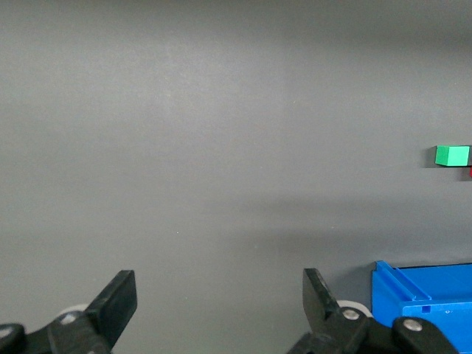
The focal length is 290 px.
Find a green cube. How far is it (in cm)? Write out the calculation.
Location: (448, 155)
Opposite edges: (452, 146), (452, 166)
Apparent size = 166 − 146 = 20 px
True size ≈ 3.7 cm
Depth = focal length × true size / apparent size = 290 × 3.7 / 20 = 53.6 cm
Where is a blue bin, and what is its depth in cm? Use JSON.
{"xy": [435, 294], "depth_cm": 48.1}
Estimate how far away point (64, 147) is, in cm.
54.9
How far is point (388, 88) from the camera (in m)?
0.530
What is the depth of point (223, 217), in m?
0.570
